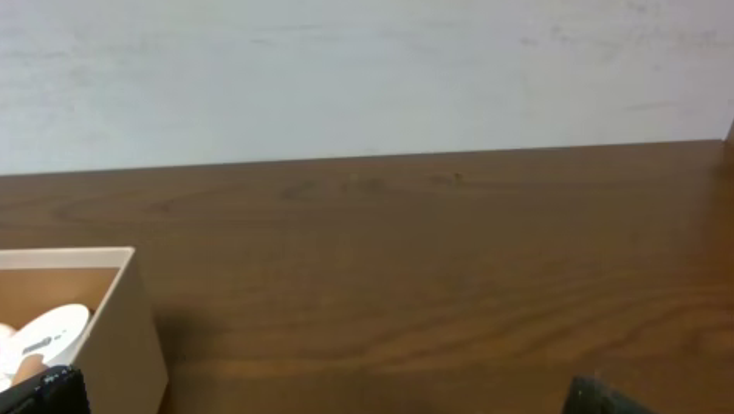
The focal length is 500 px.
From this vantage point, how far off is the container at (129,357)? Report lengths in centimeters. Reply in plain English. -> 24.4 cm from the camera.
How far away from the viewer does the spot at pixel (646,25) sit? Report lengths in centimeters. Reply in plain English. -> I'd say 60.7 cm.
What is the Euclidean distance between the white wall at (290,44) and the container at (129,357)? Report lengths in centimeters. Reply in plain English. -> About 40.5 cm apart.
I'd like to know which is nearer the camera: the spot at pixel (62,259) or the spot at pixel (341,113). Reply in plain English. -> The spot at pixel (62,259), it seems.
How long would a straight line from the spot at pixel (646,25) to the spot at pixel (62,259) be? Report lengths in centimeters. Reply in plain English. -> Around 63.8 cm.
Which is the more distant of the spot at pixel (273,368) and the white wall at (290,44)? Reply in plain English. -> Farther: the white wall at (290,44)
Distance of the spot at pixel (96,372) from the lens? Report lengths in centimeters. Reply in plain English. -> Approximately 20.6 cm.
